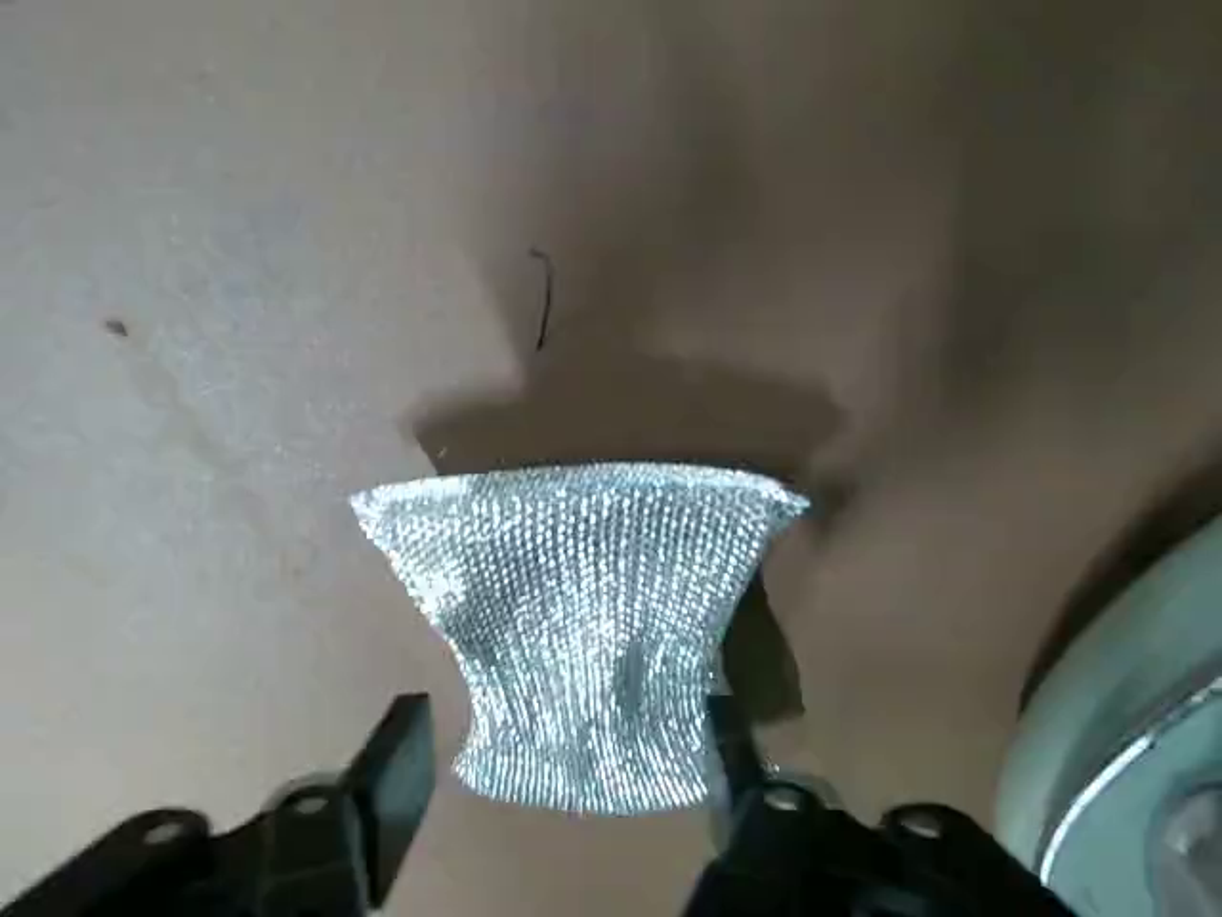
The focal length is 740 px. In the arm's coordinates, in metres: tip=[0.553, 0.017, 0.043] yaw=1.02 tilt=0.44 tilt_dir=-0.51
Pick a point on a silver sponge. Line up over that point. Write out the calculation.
Silver sponge: pixel (594, 633)
Where the gripper would land: (575, 663)
Gap right in the image ≈ 0.005 m
Gap up in the image ≈ 0.010 m
Image right, in the arm's axes = (cos(yaw), sin(yaw)) = (cos(1.02), sin(1.02)) = (0.523, 0.852)
Image up, in the arm's axes = (-sin(yaw), cos(yaw)) = (-0.852, 0.523)
Move = gap right × image right + gap up × image up = 0.005 × (0.523, 0.852) + 0.010 × (-0.852, 0.523) = (-0.006, 0.009) m
New position = tip + move = (0.553, 0.017) + (-0.006, 0.009) = (0.547, 0.026) m
Distance to move = √((-0.006)² + 0.009²) = 0.011 m
Already lined up (within 0.02 m)? 0.011 < 0.02, so yes
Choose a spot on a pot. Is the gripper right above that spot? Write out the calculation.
Pot: pixel (1146, 747)
Where the gripper would land: (575, 663)
Gap right in the image ≈ 0.109 m
Gap up in the image ≈ 0.010 m, ignoring height (the point only appears below the landing spot because of the viewpoint)
Image right, in the arm's axes = (cos(yaw), sin(yaw)) = (cos(1.02), sin(1.02)) = (0.523, 0.852)
Image up, in the arm's axes = (-sin(yaw), cos(yaw)) = (-0.852, 0.523)
Move = gap right × image right + gap up × image up = 0.109 × (0.523, 0.852) + 0.010 × (-0.852, 0.523) = (0.048, 0.098) m
New position = tip + move = (0.553, 0.017) + (0.048, 0.098) = (0.601, 0.115) m
Distance to move = √(0.048² + 0.098²) = 0.109 m
Lined up (within 0.02 m)? 0.109 ≥ 0.02, so no
